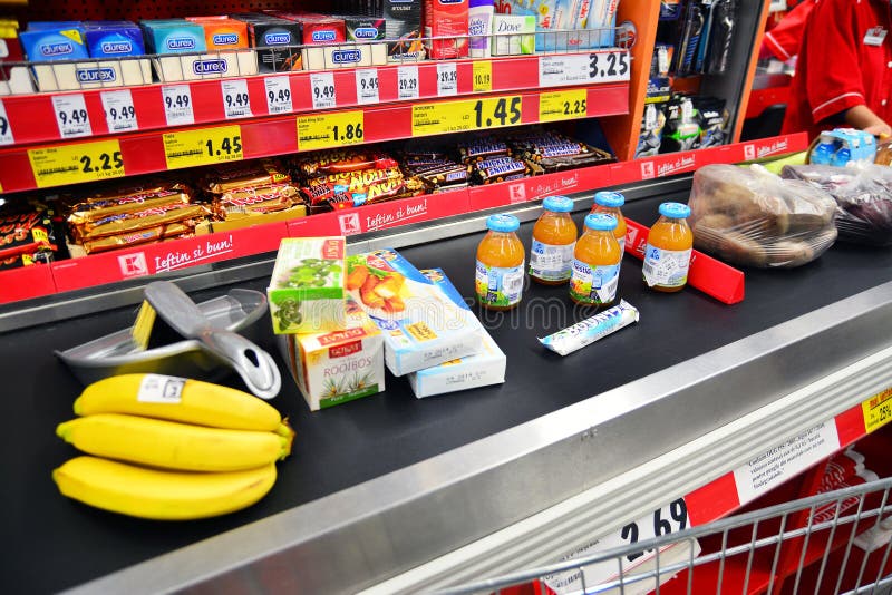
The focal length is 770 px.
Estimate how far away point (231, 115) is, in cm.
105.1
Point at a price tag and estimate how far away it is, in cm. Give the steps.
Location: (465, 115)
Edges: (411, 122), (520, 109)
Apparent span = √((520 - 411)² + (122 - 109)²) = 110 px
True span ≈ 17.4 cm
Distance from the camera = focal length · true span / apparent span = 770 · 17.4 / 110 = 121.8 cm
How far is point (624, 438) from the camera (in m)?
0.729
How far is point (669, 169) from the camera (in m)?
1.276
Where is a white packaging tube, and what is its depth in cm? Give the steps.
Location: (591, 329)
Edges: (548, 348), (637, 309)
Apparent span = √((637 - 548)² + (348 - 309)²) = 97 px
True span ≈ 10.4 cm
Distance from the camera = focal length · true span / apparent span = 770 · 10.4 / 97 = 82.6 cm
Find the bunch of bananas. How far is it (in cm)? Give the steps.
Location: (171, 448)
Edges: (57, 432), (289, 448)
Apparent span = √((289 - 57)² + (448 - 432)²) = 233 px
True span ≈ 18.3 cm
Distance from the camera = focal length · true span / apparent span = 770 · 18.3 / 233 = 60.5 cm
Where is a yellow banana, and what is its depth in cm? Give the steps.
Location: (172, 442)
Edges: (56, 431), (288, 454)
Apparent span = √((288 - 56)² + (454 - 431)²) = 233 px
True span ≈ 18.1 cm
Distance from the camera = focal length · true span / apparent span = 770 · 18.1 / 233 = 59.8 cm
